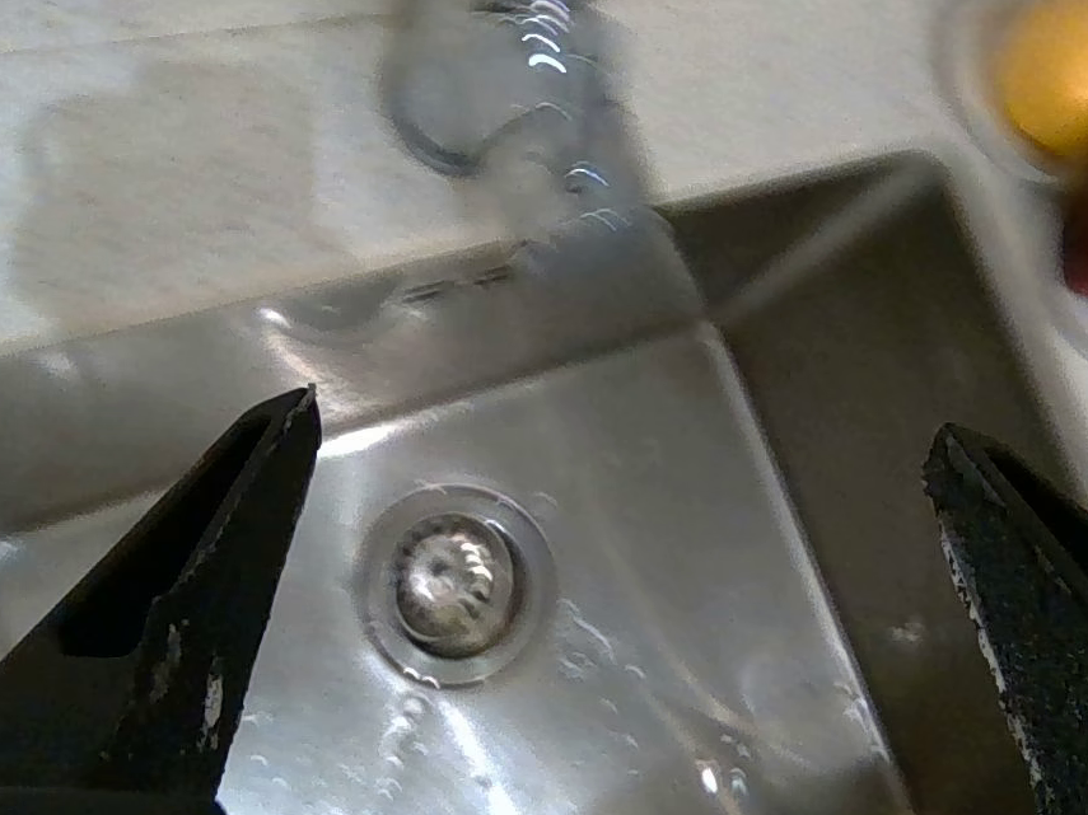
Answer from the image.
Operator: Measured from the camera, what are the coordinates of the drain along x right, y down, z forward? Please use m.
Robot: (-0.054, 0.075, 0.488)
